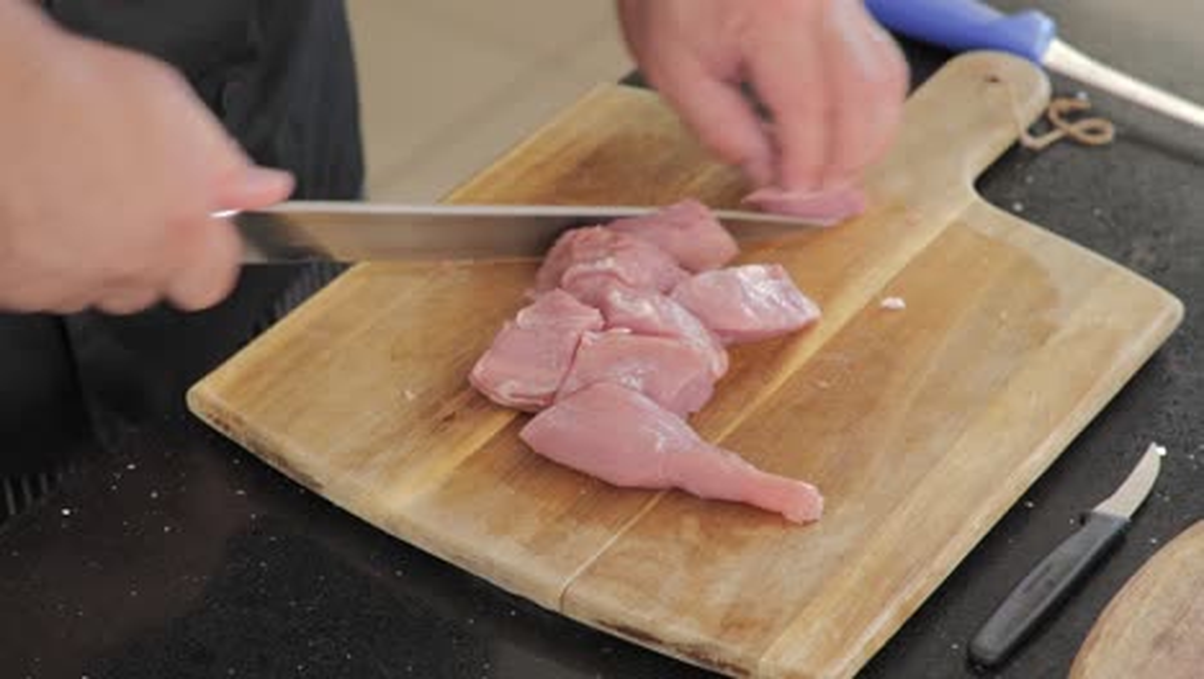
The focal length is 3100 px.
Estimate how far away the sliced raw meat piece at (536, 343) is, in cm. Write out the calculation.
Edges: (572, 295), (498, 404)
Physical size ≈ 5.2 cm
Apparent size = √((572 - 498)² + (404 - 295)²) = 132 px
Distance from the camera = focal length × physical size / apparent size = 3100 × 5.2 / 132 = 122.1 cm
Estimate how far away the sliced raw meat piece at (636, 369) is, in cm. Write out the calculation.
Edges: (572, 362), (715, 382)
Physical size ≈ 5.6 cm
Apparent size = √((715 - 572)² + (382 - 362)²) = 144 px
Distance from the camera = focal length × physical size / apparent size = 3100 × 5.6 / 144 = 120.6 cm
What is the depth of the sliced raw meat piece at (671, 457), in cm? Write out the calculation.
Edges: (545, 409), (820, 516)
Physical size ≈ 11.2 cm
Apparent size = √((820 - 545)² + (516 - 409)²) = 295 px
Distance from the camera = focal length × physical size / apparent size = 3100 × 11.2 / 295 = 117.7 cm
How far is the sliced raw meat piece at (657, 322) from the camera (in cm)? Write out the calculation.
Edges: (600, 297), (728, 358)
Physical size ≈ 5.6 cm
Apparent size = √((728 - 600)² + (358 - 297)²) = 142 px
Distance from the camera = focal length × physical size / apparent size = 3100 × 5.6 / 142 = 122.3 cm
